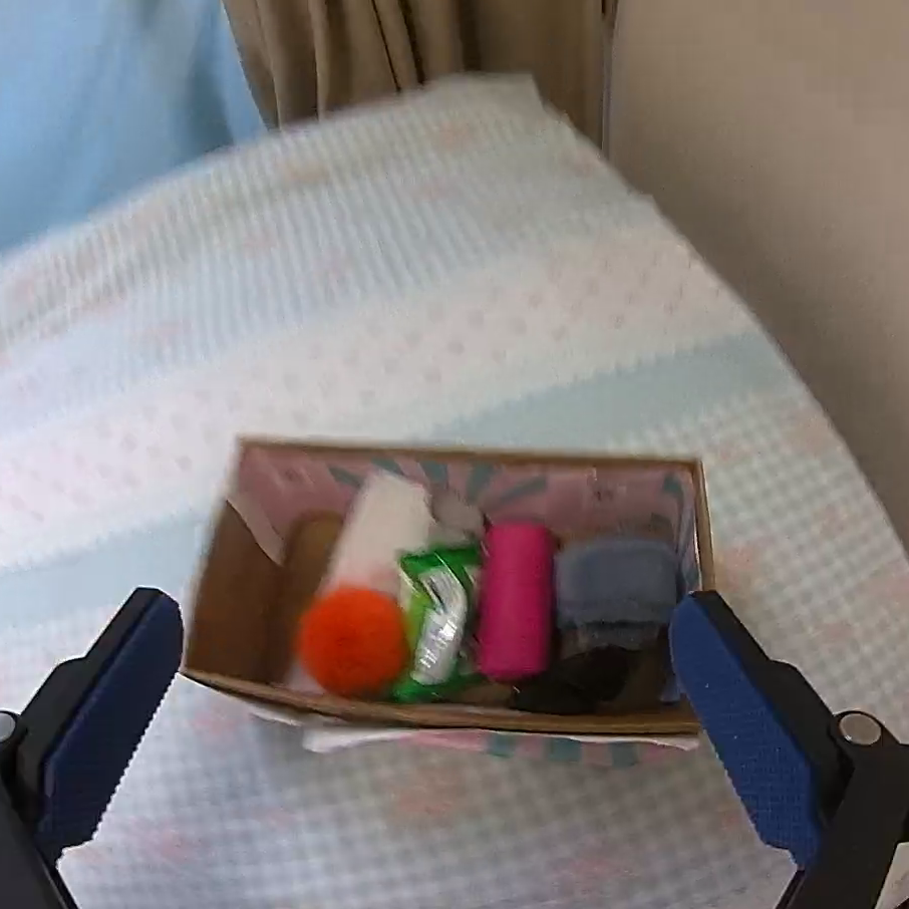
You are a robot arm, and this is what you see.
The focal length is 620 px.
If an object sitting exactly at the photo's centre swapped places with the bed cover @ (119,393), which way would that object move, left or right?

Left.

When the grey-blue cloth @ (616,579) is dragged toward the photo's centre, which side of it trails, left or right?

Right.

